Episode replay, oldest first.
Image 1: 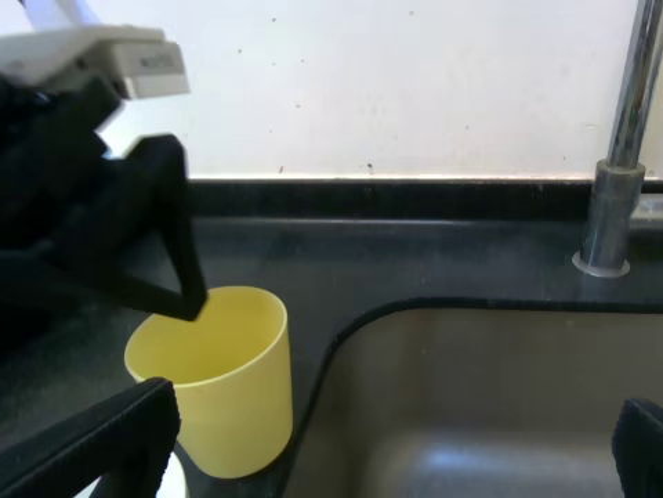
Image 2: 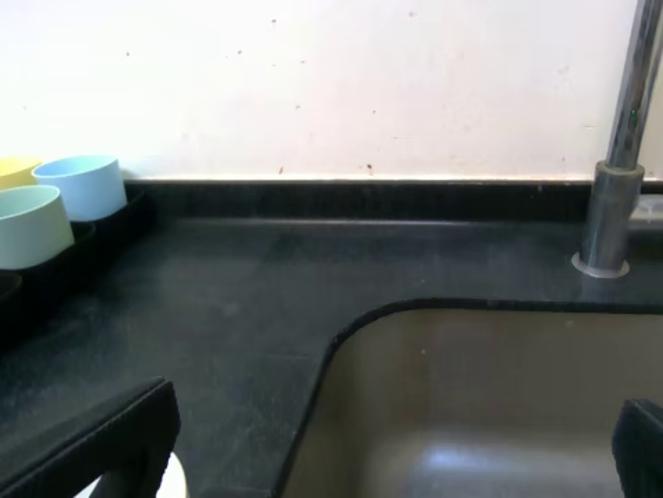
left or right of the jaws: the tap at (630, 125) right
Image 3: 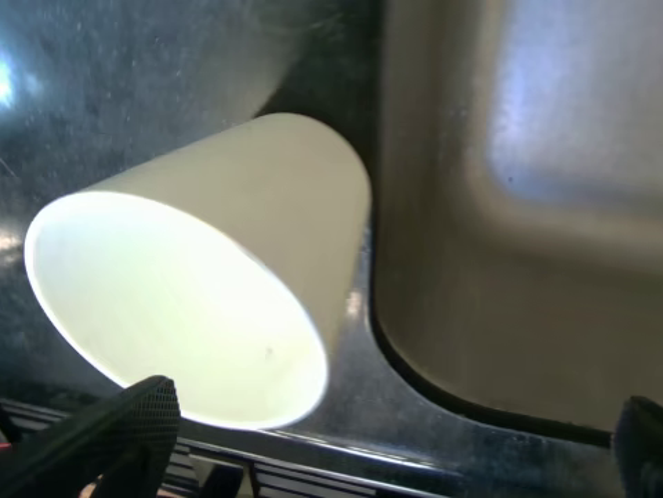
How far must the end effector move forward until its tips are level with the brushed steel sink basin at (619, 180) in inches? 4
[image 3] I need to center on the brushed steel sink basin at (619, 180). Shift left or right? right
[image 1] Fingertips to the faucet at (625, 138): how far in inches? 13
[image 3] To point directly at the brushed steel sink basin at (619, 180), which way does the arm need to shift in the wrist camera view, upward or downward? up
